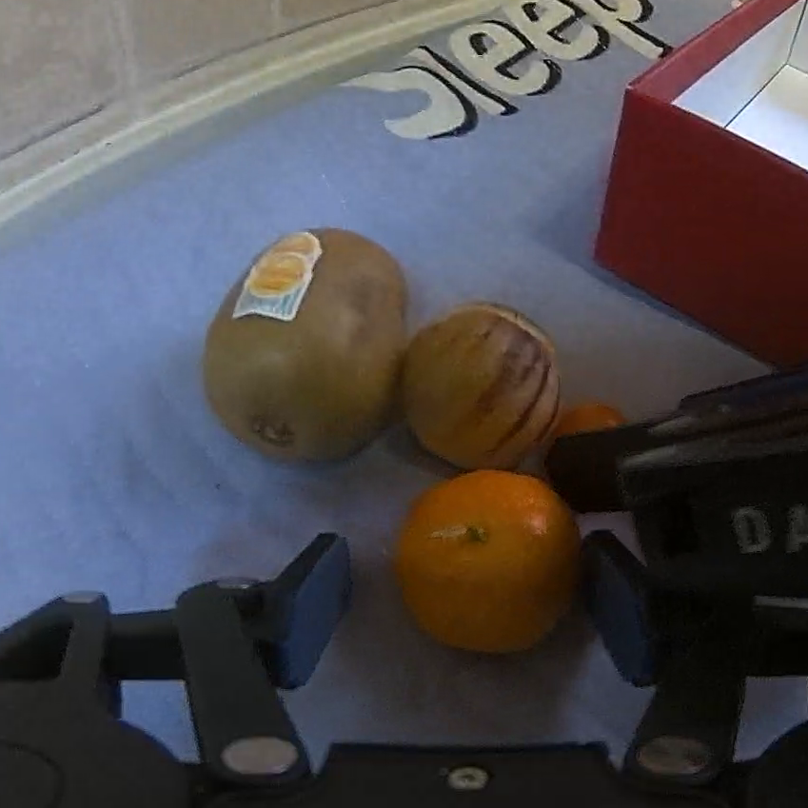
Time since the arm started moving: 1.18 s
(1) In the real world, how wide is the orange at x=488, y=559?
Solution: About 36 mm
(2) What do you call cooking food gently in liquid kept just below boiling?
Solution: Simmering.
(3) What's the camera depth reading for the orange at x=488, y=559?
Solution: About 127 mm
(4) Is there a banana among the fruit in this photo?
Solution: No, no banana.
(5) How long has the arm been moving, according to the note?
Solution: The arm has been moving for 1.18 seconds.
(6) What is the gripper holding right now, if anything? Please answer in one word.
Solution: Nothing
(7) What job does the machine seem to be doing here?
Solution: It seems to be picking up fruit, perhaps to put it in the red box.
